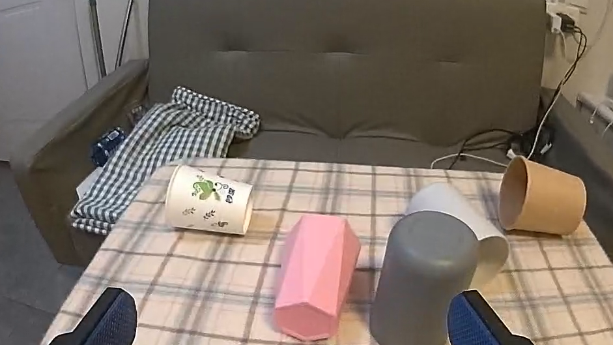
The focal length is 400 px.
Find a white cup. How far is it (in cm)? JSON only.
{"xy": [206, 201], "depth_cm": 39.5}
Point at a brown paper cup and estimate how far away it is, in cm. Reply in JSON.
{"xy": [542, 197], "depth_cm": 37.6}
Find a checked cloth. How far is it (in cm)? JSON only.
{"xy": [195, 124], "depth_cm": 102.3}
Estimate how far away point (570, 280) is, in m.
0.35
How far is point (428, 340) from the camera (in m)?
0.28
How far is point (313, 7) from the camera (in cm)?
100.2
